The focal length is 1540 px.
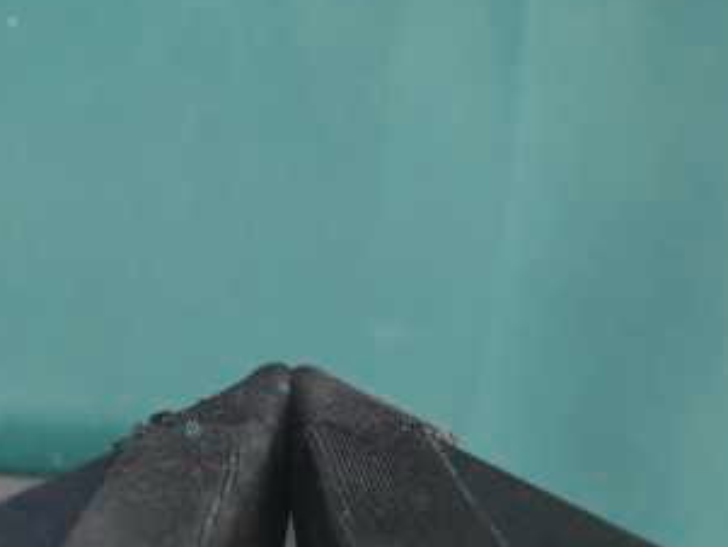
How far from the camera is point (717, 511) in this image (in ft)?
1.524

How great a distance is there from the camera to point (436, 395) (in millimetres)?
449

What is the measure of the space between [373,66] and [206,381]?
0.101 meters

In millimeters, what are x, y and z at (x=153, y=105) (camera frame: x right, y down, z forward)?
(-58, -47, 427)

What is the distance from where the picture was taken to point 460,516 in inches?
3.73

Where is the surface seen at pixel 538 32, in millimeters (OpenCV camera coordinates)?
(48, -67, 437)

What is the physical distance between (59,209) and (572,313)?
0.492ft

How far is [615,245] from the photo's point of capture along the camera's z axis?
44.9 cm

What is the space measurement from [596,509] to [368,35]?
155mm

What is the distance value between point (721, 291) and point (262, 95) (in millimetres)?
145

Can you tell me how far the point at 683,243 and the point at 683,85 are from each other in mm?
45

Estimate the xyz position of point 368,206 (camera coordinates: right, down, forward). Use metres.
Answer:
(0.001, -0.019, 0.438)

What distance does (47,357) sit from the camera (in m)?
0.433

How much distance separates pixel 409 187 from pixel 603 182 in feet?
0.183

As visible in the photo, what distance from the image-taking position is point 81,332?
0.433 metres

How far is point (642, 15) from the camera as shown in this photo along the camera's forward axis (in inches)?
17.34

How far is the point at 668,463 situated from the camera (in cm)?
46.0

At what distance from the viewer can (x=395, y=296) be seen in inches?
17.43
